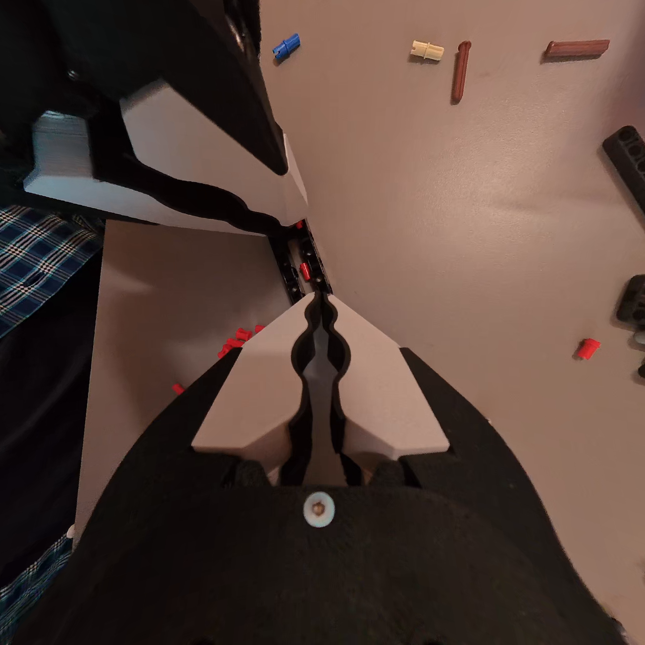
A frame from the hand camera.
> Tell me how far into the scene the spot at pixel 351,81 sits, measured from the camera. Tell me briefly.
Looks like 14.8 centimeters.
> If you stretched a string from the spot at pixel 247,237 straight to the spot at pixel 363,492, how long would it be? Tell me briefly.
15.5 centimeters or so.
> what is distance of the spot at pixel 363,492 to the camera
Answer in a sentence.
The camera is 5.2 centimeters from the spot at pixel 363,492.
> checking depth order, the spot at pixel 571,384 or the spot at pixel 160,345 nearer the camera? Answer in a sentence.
That would be the spot at pixel 571,384.
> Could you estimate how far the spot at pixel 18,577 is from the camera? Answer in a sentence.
The depth is 19.1 centimeters.
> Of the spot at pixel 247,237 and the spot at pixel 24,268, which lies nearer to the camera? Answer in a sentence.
The spot at pixel 247,237 is nearer.
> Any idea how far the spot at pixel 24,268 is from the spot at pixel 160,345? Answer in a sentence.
I get 11.6 centimeters.
